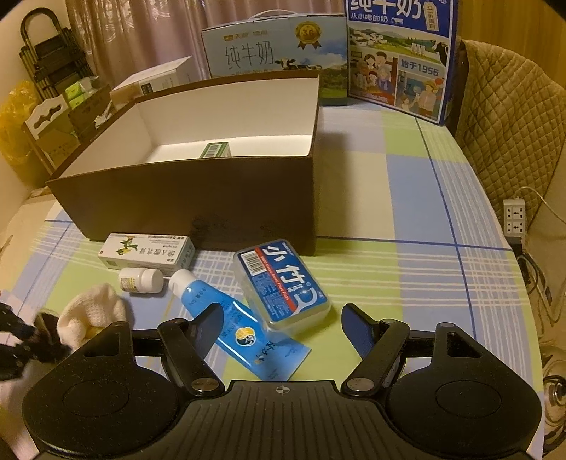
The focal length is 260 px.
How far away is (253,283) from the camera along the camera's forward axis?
209mm

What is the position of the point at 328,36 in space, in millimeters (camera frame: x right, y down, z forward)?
(84, -383, 370)

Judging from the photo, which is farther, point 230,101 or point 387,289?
point 230,101

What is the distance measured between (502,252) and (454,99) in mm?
408

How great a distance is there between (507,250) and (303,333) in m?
0.266

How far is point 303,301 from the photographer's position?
20.0 centimetres

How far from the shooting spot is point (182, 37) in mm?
1093

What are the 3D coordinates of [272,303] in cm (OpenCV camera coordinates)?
(-0.7, 4.4, 19.7)

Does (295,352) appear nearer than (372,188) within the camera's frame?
Yes

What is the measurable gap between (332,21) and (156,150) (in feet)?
1.366

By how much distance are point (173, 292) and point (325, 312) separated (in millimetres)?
141

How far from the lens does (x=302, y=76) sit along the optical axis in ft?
1.094

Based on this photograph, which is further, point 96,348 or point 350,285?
point 350,285

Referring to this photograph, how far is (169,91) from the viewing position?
37.0 cm

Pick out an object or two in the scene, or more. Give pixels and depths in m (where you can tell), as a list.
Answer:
- white sock (94, 311): 0.195 m
- cardboard organiser (52, 130)
- small green-and-white carton (215, 150): 0.314 m
- white carton (147, 251): 0.265 m
- power strip (514, 216)
- small white bottle (142, 279): 0.244 m

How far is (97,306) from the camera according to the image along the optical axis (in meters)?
0.198

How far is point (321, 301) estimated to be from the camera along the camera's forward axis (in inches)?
7.97

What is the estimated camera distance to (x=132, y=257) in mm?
263
